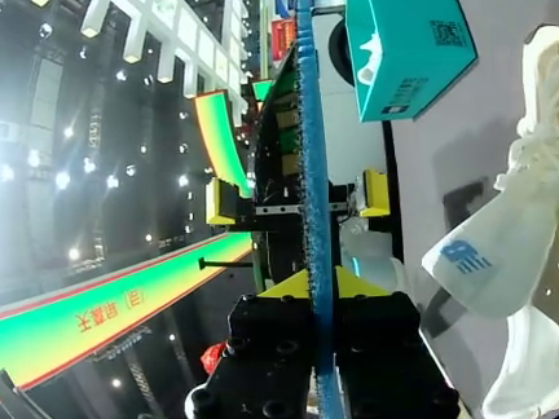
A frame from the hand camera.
Tell me how far into the scene point column 181, row 276 sits, measured from the camera. I need it in m. Just the number.
6.63
What distance separates point column 228, row 298 from the camera, in m? Just the number.
7.08
distance point column 228, row 298 and point column 181, row 276
I need it in m. Just the number.
1.36
Need depth of point column 461, row 256 from the camera. I need it in m. Just the number.
0.11
How far off is point column 392, row 95 from whoever took this picture, in m? Just the number.
0.42
